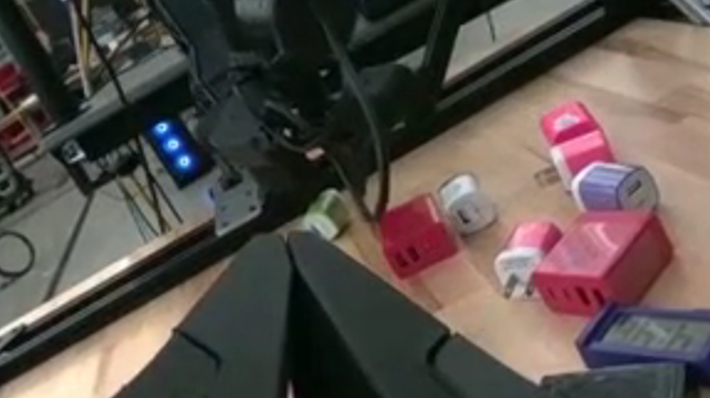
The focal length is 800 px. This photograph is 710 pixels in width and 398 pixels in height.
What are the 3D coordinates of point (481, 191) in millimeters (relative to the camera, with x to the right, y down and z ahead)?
(84, -6, 582)

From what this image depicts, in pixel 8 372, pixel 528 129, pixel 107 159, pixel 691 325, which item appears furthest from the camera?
pixel 107 159

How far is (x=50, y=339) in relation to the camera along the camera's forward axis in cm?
77.3

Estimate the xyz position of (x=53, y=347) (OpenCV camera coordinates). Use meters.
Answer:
(-0.299, 0.148, 0.772)

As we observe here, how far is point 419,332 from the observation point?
7.8 cm

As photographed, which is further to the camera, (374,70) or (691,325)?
(374,70)

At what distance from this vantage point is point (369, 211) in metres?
0.633

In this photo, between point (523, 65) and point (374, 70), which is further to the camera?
point (523, 65)

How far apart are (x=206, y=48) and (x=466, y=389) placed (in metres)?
0.651

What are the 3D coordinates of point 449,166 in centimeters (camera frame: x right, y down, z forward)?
(7.6, -2.9, 70.6)

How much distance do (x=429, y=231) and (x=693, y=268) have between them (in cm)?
17.3

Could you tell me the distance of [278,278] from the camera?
3.52 inches

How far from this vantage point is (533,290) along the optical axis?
1.542ft

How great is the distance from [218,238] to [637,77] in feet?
1.278

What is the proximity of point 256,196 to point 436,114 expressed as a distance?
192 mm

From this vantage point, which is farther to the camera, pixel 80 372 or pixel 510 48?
pixel 510 48

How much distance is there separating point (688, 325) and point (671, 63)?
0.339m

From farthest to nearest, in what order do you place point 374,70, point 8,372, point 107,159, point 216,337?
point 107,159
point 8,372
point 374,70
point 216,337

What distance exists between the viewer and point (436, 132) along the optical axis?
2.582 ft

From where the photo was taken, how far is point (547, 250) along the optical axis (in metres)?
0.469

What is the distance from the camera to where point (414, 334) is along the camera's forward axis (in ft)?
0.254

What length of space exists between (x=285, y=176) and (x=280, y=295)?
65.9 centimetres

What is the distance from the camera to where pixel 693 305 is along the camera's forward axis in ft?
1.362
